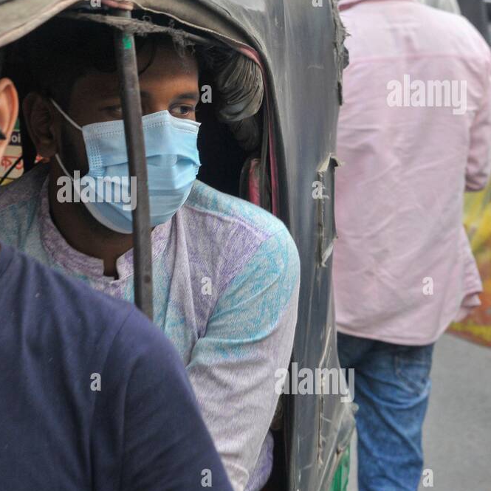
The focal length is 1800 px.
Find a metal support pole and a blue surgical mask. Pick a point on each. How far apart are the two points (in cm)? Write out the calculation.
Metal support pole: at (137, 168), depth: about 167.0 cm
Blue surgical mask: at (114, 168), depth: about 188.4 cm
Gap across the image: about 2.0 cm
Depth gap = 188.4 - 167.0 = 21.4 cm
Total distance = sqrt(gap across the image^2 + depth gap^2) = sqrt(2.0^2 + 21.4^2) = 21.5 cm
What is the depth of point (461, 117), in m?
2.757
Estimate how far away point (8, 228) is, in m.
2.027
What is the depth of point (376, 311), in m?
2.779
